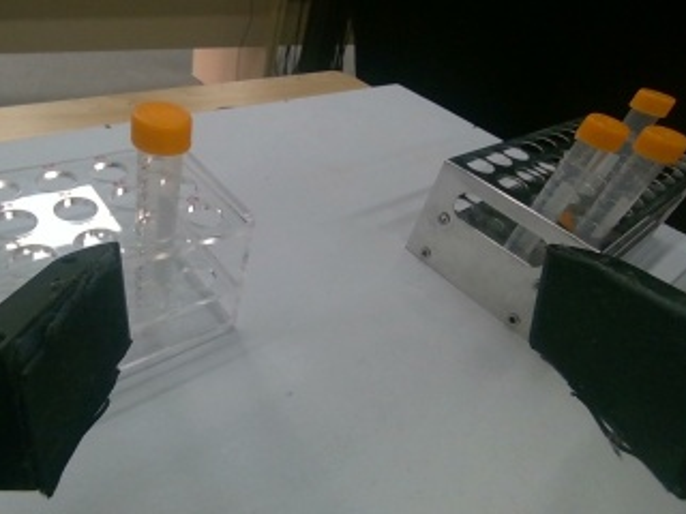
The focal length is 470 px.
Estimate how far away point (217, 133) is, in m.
0.42
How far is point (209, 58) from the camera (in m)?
2.18
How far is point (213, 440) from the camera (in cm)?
20.3
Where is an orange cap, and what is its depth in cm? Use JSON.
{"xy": [161, 121], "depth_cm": 15.9}
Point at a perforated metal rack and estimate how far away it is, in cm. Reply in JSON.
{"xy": [489, 180], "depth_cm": 28.1}
